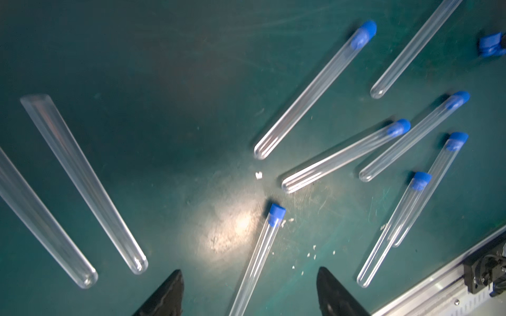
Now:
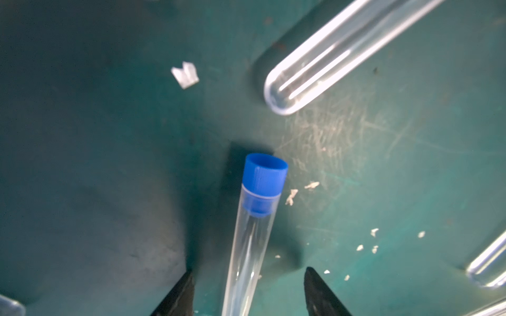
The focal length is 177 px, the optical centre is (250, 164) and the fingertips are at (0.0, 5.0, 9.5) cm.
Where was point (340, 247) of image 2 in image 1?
[300, 254]
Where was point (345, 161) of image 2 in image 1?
[303, 212]
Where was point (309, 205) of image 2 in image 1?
[289, 228]
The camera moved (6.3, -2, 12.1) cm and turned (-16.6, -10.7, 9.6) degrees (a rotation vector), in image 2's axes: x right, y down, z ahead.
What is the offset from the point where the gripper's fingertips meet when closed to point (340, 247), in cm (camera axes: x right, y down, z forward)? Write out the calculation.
Match in image 1: (300, 254)
Lens distortion: small, but non-square pixels can throw off triangulation
Depth by eye ~ 10.2 cm
Right of the camera ~ 5.2 cm
Down from the camera ~ 4.5 cm
From the fingertips = (right, down, depth) - fingertips = (5.2, 4.5, 10.2) - (0.0, 5.0, 9.5) = (5.2, -0.5, 0.7) cm
Between the fingers? no
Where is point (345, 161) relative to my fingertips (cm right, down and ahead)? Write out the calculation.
Match in image 1: (303, 212)
Lens distortion: small, but non-square pixels can throw off triangulation
Depth by eye ~ 7.7 cm
Right of the camera = (x - centre x) * depth / focal length = (345 - 250) * 7.7 / 177 = 4.1 cm
Down from the camera = (y - centre y) * depth / focal length = (161 - 164) * 7.7 / 177 = -0.1 cm
From the fingertips = (right, down, depth) - fingertips = (4.1, -0.1, 7.7) - (0.0, 5.0, 9.5) = (4.1, -5.1, -1.8) cm
Between the fingers? no
